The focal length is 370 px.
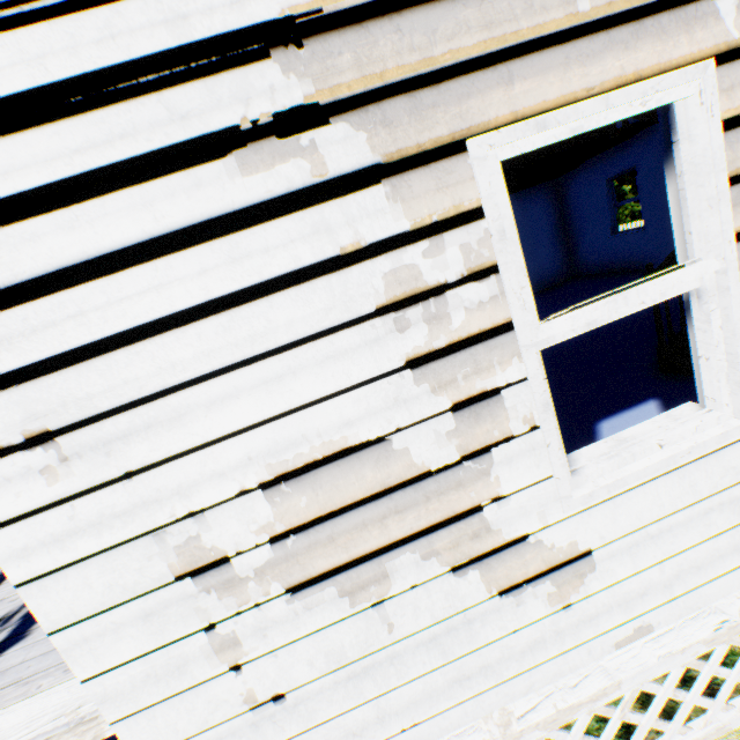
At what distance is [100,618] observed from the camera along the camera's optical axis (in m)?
1.41

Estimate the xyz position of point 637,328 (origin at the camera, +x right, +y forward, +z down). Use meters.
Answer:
(4.46, 6.16, -0.68)

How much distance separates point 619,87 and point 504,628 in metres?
2.32

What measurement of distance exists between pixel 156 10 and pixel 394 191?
878 millimetres

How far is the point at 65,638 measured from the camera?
1.40 m

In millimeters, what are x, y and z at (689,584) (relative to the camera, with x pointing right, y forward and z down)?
(1630, 1887, 1094)

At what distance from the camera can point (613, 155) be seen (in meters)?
9.50

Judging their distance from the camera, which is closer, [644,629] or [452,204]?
[452,204]

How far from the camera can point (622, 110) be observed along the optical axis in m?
1.39

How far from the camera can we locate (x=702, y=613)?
1.91 metres

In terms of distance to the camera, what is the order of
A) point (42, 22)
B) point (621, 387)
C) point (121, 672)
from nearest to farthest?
point (42, 22), point (121, 672), point (621, 387)

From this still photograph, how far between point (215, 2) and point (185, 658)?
92.0 inches

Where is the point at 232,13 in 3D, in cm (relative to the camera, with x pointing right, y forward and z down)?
(-42, 114, -110)

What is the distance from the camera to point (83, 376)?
4.11 ft

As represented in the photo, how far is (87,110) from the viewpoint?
1.13 meters

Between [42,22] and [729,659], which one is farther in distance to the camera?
[729,659]

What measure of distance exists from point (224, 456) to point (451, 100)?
1.51 metres

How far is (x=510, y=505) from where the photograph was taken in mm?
1626

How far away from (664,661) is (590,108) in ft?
8.20

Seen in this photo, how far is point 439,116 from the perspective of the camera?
4.25 feet

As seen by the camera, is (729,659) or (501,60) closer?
(501,60)

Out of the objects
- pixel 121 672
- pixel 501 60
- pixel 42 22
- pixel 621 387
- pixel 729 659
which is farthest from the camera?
pixel 621 387

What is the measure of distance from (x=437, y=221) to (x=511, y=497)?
1.19 meters
